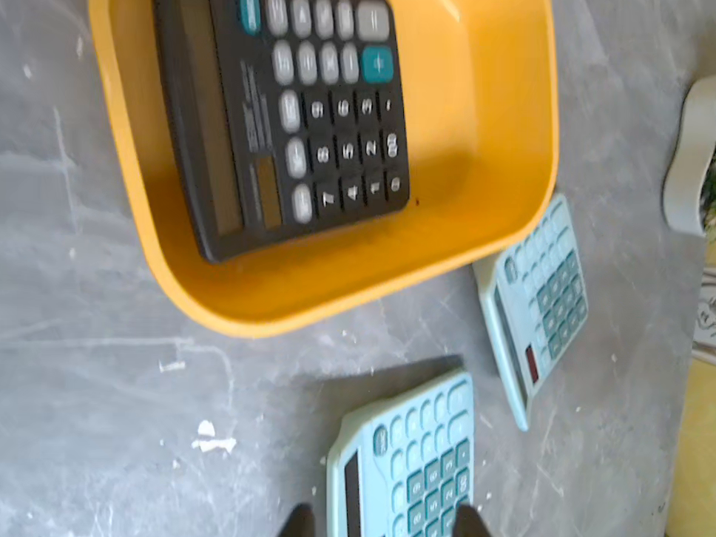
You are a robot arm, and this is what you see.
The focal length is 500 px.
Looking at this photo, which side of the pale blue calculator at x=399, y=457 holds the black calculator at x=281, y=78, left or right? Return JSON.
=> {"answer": "left"}
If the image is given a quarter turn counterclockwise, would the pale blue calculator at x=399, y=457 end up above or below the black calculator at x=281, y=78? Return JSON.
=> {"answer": "above"}
